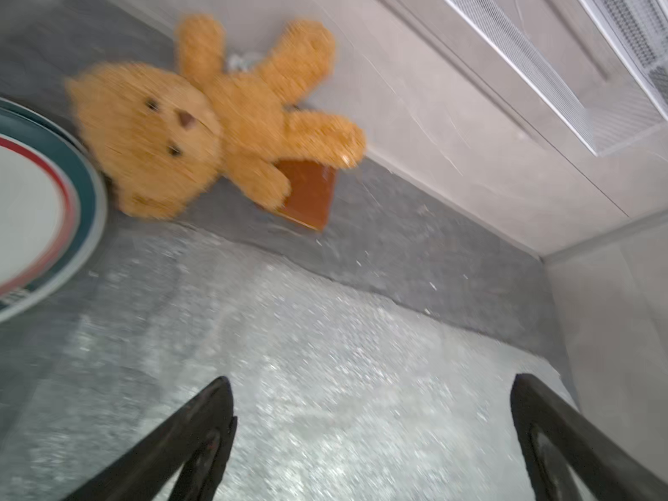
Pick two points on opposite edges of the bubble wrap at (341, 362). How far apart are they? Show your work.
Real size ≈ 77.5 cm
Edges: (57, 361), (546, 363)
Apparent size = √((546 - 57)² + (363 - 361)²) = 489 px
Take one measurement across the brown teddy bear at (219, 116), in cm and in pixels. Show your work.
Real size ≈ 24.9 cm
Edges: (95, 156), (312, 87)
Apparent size = √((312 - 95)² + (156 - 87)²) = 228 px
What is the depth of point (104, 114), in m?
0.255
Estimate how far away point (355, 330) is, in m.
0.402
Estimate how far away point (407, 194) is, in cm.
60.5
